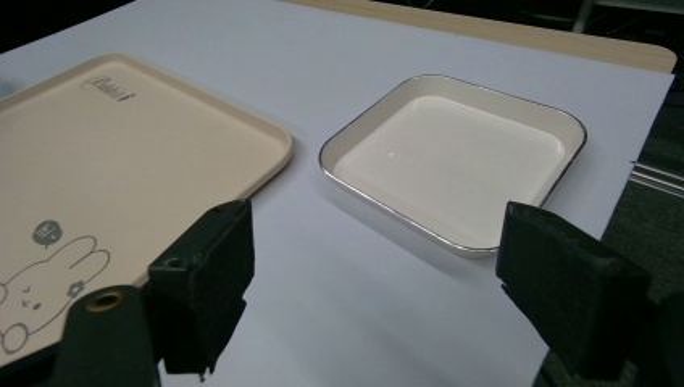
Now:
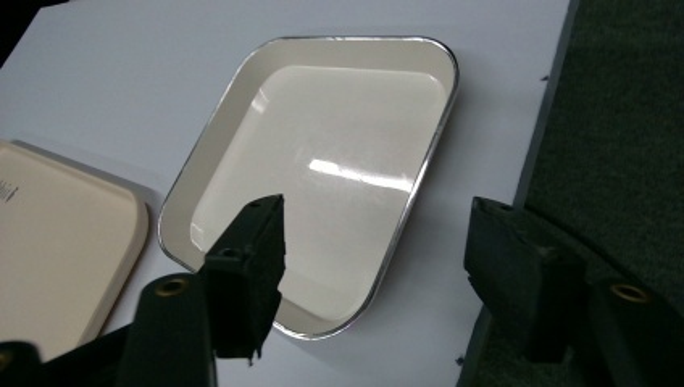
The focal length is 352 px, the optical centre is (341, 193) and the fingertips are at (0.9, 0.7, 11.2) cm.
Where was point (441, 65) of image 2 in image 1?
[570, 132]
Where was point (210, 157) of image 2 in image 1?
[361, 130]
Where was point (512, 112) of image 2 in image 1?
[607, 177]
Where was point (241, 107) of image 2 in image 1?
[392, 108]
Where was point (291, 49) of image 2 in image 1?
[449, 85]
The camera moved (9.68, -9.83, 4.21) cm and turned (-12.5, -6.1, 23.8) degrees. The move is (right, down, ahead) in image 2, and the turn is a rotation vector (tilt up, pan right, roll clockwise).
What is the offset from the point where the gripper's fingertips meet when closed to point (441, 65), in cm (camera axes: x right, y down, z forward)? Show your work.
Same point in image 1: (570, 132)
Lens distortion: small
Without the rotation = (570, 132) rotated by (12.5, 6.1, -23.8) degrees = (583, -74)
Disparity in x = 583 - 441 = 142 px
Pixels from centre = 583 - 341 = 242 px
Depth = (focal length · move right - pixels from centre · move ahead) / disparity = (352 · 9.68 - 242 · 4.21) / 142 = (3407.36 - 1018.82) / 142 = 2388.54 / 142 = 16.8 cm
Right of the camera = (x - centre x) · depth / focal length = (441 - 341) · 16.8 / 352 = 4.8 cm
Down from the camera = (y - centre y) · depth / focal length = (65 - 193) · 16.8 / 352 = -6.1 cm
From the fingertips = (right, down, depth) - fingertips = (4.8, -6.1, 16.8) - (0.9, 0.7, 11.2) = (3.9, -6.8, 5.6) cm
Would the fingertips close on that exact spot? no
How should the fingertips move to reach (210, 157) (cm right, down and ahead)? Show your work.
Same point in image 1: (361, 130)
Lens distortion: small
Without the rotation = (361, 130) rotated by (12.5, 6.1, -23.8) degrees = (355, 36)
Disparity in x = 355 - 210 = 145 px
Pixels from centre = 355 - 341 = 14 px
Depth = (focal length · move right - pixels from centre · move ahead) / disparity = (352 · 9.68 - 14 · 4.21) / 145 = (3407.36 - 58.94) / 145 = 3348.42 / 145 = 23.1 cm
Right of the camera = (x - centre x) · depth / focal length = (210 - 341) · 23.1 / 352 = -8.6 cm
Down from the camera = (y - centre y) · depth / focal length = (157 - 193) · 23.1 / 352 = -2.4 cm
From the fingertips = (right, down, depth) - fingertips = (-8.6, -2.4, 23.1) - (0.9, 0.7, 11.2) = (-9.5, -3.1, 11.9) cm
Would the fingertips close on that exact spot? no
